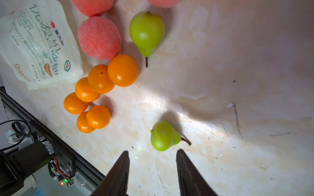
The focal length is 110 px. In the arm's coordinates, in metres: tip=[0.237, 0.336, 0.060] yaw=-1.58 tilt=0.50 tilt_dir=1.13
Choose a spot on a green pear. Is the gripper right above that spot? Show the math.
Green pear: at (164, 135)
Where the gripper would land: (160, 140)
Gap right in the picture ≈ 0.002 m
Gap up in the picture ≈ 0.005 m
Picture right, in the arm's axes = (cos(yaw), sin(yaw)) = (cos(-1.58), sin(-1.58)) = (-0.009, -1.000)
Picture up, in the arm's axes = (-sin(yaw), cos(yaw)) = (1.000, -0.009)
Move = gap right × picture right + gap up × picture up = 0.002 × (-0.009, -1.000) + 0.005 × (1.000, -0.009) = (0.005, -0.002) m
Target = tip + move = (0.237, 0.336) + (0.005, -0.002) = (0.242, 0.334) m
Distance to move = √(0.005² + (-0.002)²) = 0.005 m
Lined up (within 0.02 m)? 0.005 < 0.02, so yes
